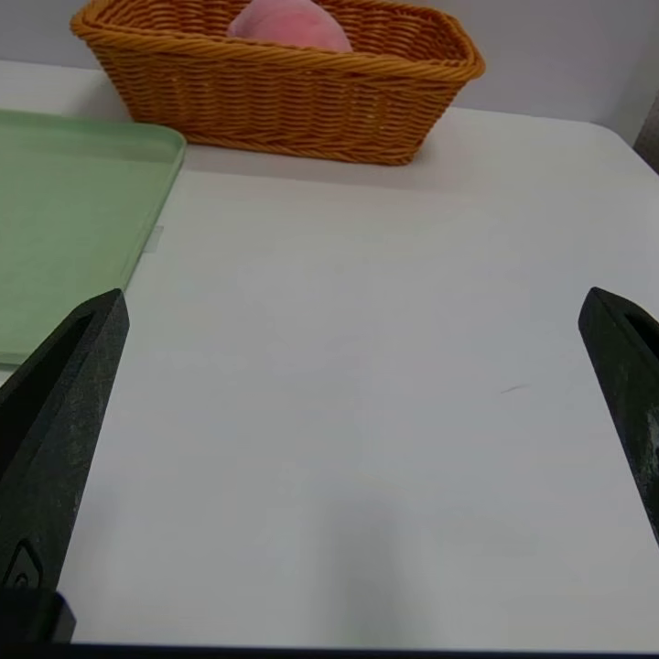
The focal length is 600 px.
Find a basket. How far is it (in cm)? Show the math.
Position in the image: (248, 94)
Edges: (113, 82), (466, 82)
Span in pixels = 466 - 113 = 353 px
Actual span ≈ 25.1 cm
Distance from the camera = focal length × actual span / span in pixels = 600 × 25.1 / 353 = 42.7 cm
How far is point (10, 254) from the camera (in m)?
0.326
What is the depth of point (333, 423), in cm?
25.7
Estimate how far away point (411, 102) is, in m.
0.416
